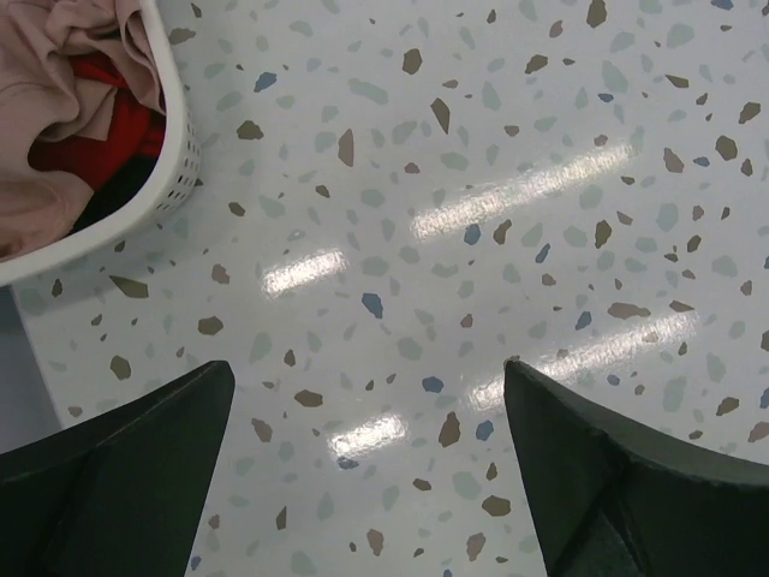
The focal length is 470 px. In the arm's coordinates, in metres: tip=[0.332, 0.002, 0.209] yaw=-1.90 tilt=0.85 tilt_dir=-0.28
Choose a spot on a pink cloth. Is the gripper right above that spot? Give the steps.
Pink cloth: at (49, 105)
Where the gripper would land: (391, 326)
Error right in the picture ≈ -0.175 m
Error up in the picture ≈ 0.121 m
Picture right, in the arm's axes = (cos(yaw), sin(yaw)) = (cos(-1.90), sin(-1.90)) = (-0.323, -0.946)
Picture up, in the arm's axes = (-sin(yaw), cos(yaw)) = (0.946, -0.323)
Move = error right × picture right + error up × picture up = -0.175 × (-0.323, -0.946) + 0.121 × (0.946, -0.323) = (0.171, 0.126) m
Goal = tip + move = (0.332, 0.002) + (0.171, 0.126) = (0.503, 0.128) m
Distance to move = √(0.171² + 0.126²) = 0.212 m
Lined up (within 0.02 m)? 0.212 ≥ 0.02, so no
